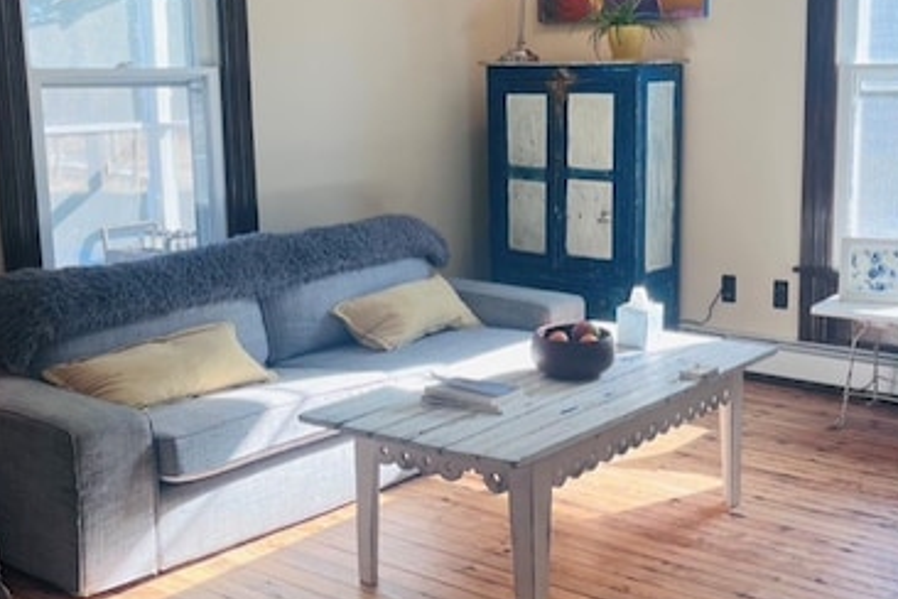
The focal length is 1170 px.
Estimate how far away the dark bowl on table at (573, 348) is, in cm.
335.2
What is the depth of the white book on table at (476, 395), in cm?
316.6
